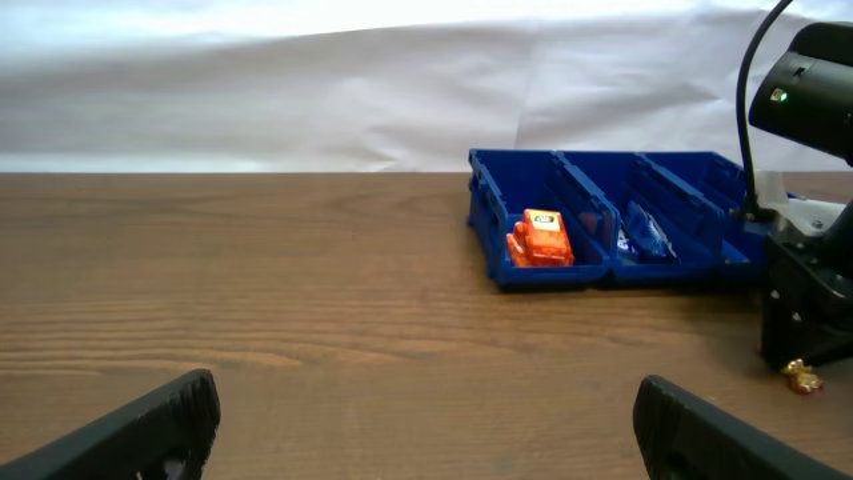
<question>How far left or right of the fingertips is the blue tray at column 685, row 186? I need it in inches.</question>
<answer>It's 9.4 inches to the right.</answer>
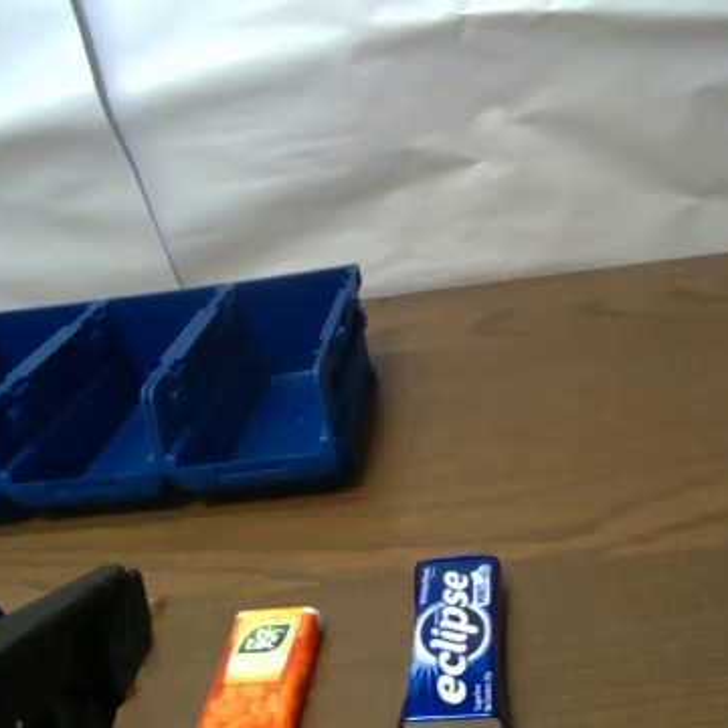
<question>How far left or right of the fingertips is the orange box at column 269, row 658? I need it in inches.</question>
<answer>It's 3.2 inches to the left.</answer>
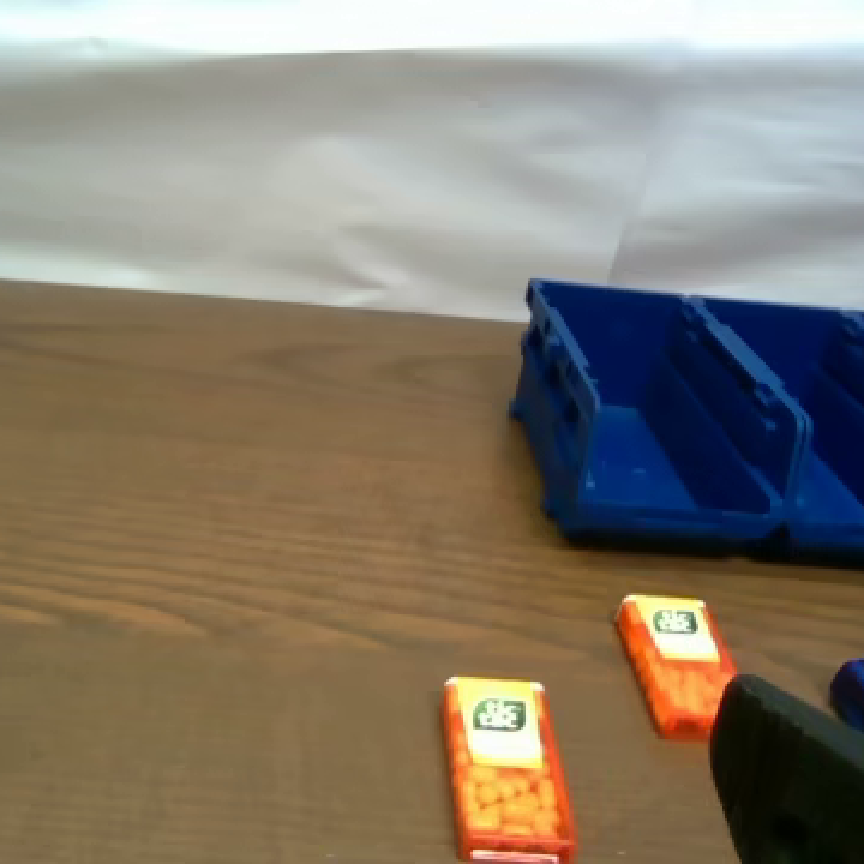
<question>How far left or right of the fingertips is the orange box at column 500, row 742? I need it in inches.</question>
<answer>It's 2.1 inches to the right.</answer>
